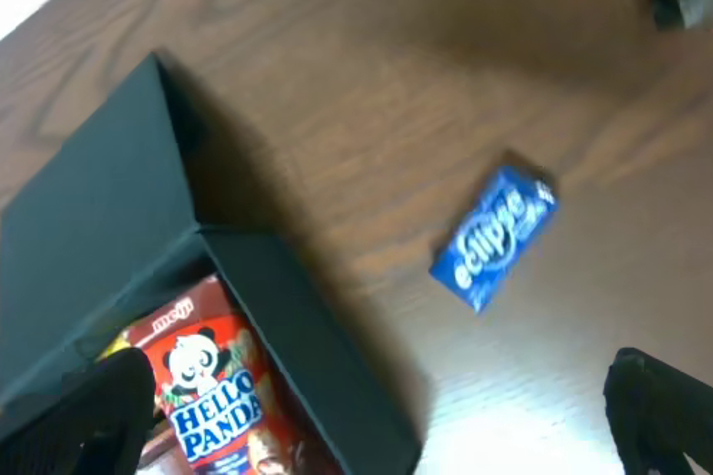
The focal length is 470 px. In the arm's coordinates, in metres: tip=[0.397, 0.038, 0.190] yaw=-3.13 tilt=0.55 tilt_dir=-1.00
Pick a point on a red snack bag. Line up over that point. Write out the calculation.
Red snack bag: at (236, 437)
Going straight down, the gripper lands at: (477, 286)
Offset right in the image ≈ -0.107 m
Offset up in the image ≈ -0.070 m
Image right, in the arm's axes = (cos(yaw), sin(yaw)) = (cos(-3.13), sin(-3.13)) = (-1.000, -0.012)
Image up, in the arm's axes = (-sin(yaw), cos(yaw)) = (0.012, -1.000)
Move = offset right × image right + offset up × image up = -0.107 × (-1.000, -0.012) + (-0.070) × (0.012, -1.000) = (0.106, 0.071) m
Goal = tip + move = (0.397, 0.038) + (0.106, 0.071) = (0.503, 0.109) m
Distance to move = √(0.106² + 0.071²) = 0.128 m
Lined up before the move (within 0.02 m)? 0.128 ≥ 0.02, so no
